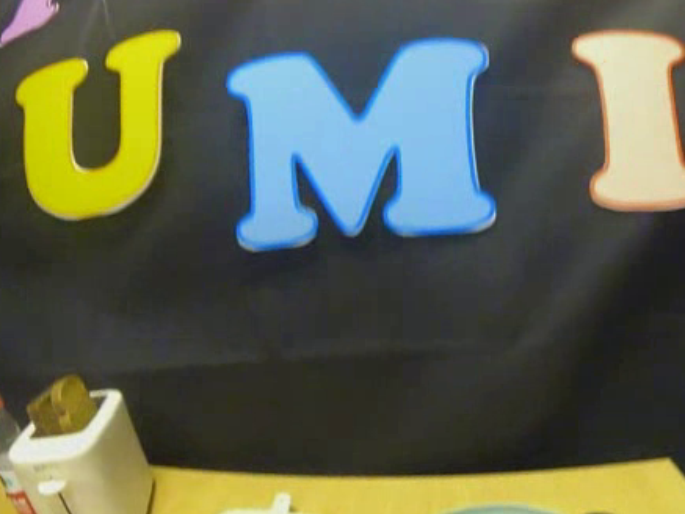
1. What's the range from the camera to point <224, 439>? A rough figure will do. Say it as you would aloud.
Sixty-nine centimetres
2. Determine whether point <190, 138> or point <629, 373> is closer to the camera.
Point <629, 373>
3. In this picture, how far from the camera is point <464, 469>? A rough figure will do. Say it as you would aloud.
Sixty-two centimetres
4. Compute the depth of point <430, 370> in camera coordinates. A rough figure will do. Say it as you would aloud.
Sixty-three centimetres
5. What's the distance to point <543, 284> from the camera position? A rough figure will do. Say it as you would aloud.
Sixty centimetres
